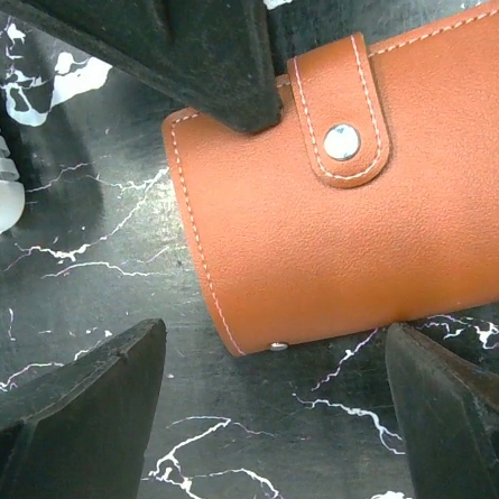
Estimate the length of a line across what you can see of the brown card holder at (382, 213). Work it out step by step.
Actual size ≈ 8.0 cm
Opposite edges: (339, 40), (406, 320)
Size in pixels = √((406 - 339)² + (320 - 40)²) = 288 px
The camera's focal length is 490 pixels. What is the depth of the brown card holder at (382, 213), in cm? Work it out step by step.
Distance from the camera = focal length · actual size / size in pixels = 490 · 8.0 / 288 = 13.6 cm
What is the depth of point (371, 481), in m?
0.159
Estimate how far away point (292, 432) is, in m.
0.166
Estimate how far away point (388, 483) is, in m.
0.158
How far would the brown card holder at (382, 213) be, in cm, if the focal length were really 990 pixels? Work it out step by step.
Distance from the camera = focal length · actual size / size in pixels = 990 · 8.0 / 288 = 27.5 cm
